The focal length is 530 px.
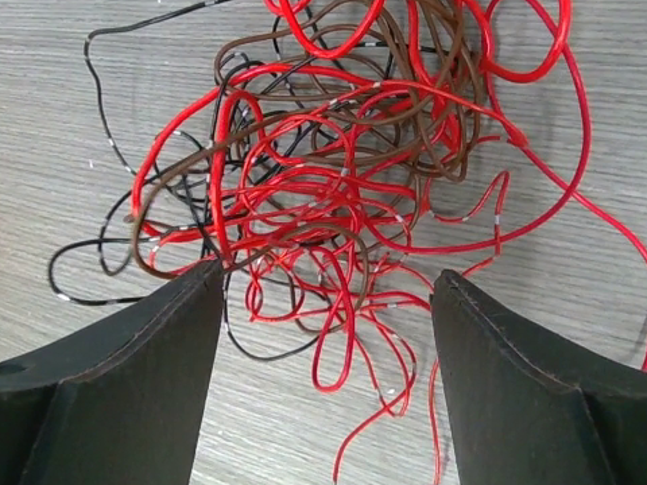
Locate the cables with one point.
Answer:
[347,191]

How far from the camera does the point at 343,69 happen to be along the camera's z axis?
19.2 centimetres

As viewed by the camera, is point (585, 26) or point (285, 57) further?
point (285, 57)

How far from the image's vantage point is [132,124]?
0.241 m

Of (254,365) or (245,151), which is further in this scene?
(254,365)

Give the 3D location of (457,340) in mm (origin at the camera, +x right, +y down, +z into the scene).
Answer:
(31, 22, 121)

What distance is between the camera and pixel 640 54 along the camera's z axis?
0.504 feet

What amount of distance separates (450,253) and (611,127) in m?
0.067

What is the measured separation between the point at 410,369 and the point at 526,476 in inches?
5.08

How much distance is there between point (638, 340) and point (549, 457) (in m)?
0.124

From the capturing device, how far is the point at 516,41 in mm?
167

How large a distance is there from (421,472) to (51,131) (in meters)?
0.235

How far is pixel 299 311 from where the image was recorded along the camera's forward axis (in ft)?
0.733

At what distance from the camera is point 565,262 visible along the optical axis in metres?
0.175

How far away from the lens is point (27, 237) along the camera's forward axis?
11.29 inches

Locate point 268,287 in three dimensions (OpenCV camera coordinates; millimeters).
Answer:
(-23, 19, 228)

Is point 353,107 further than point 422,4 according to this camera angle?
Yes

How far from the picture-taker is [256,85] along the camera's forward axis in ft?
0.678
